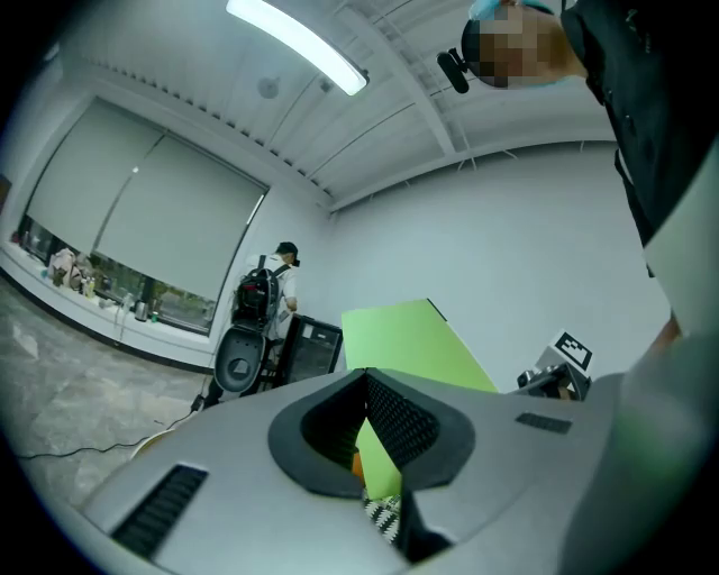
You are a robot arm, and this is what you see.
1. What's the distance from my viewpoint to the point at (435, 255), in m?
1.25 m.
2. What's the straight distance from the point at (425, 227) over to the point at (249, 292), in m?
1.50 m.
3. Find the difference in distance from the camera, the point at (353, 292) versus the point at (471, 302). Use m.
0.77 m.
